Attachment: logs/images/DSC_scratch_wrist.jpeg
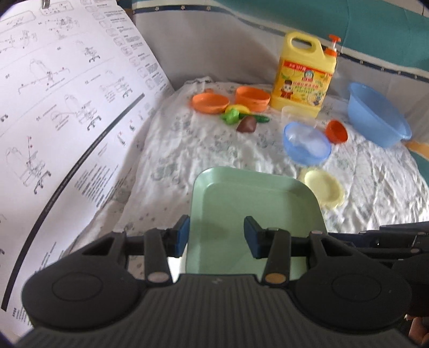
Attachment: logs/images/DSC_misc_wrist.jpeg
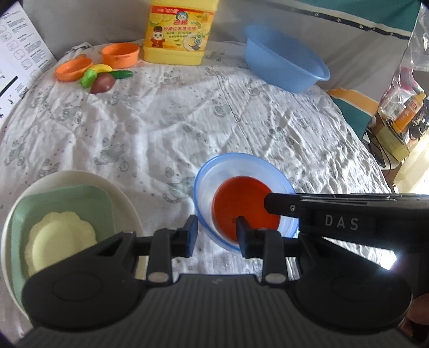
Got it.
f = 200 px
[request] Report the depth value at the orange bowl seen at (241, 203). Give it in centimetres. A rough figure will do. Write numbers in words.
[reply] seventeen centimetres
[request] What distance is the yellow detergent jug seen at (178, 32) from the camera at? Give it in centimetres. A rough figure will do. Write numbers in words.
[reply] thirty-six centimetres
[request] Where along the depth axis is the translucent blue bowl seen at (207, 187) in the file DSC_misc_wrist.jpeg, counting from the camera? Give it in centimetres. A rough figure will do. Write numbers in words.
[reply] seventeen centimetres
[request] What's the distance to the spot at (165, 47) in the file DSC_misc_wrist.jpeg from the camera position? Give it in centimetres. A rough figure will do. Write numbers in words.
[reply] thirty-eight centimetres
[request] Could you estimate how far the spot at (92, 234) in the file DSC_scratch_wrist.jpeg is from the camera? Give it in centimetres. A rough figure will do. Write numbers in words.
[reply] twenty-five centimetres
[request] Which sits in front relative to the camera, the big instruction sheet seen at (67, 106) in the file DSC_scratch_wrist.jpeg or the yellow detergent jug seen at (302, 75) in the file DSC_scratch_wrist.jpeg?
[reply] the big instruction sheet
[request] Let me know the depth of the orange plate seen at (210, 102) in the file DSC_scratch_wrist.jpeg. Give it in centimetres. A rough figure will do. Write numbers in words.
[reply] forty-nine centimetres
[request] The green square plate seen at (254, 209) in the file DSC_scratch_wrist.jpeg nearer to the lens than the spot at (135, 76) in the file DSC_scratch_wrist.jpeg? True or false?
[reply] true
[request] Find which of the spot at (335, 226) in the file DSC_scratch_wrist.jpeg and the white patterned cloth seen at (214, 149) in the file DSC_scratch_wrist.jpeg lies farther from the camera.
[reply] the white patterned cloth seen at (214, 149) in the file DSC_scratch_wrist.jpeg
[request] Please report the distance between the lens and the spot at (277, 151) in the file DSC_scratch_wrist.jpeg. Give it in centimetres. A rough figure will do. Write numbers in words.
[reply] thirty-nine centimetres
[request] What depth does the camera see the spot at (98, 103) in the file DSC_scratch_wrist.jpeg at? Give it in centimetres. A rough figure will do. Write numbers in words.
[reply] thirty-three centimetres
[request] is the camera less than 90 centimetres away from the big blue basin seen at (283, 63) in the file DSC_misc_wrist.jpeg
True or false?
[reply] true
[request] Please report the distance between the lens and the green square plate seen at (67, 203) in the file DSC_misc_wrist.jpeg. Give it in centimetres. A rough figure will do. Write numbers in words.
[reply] eighteen centimetres
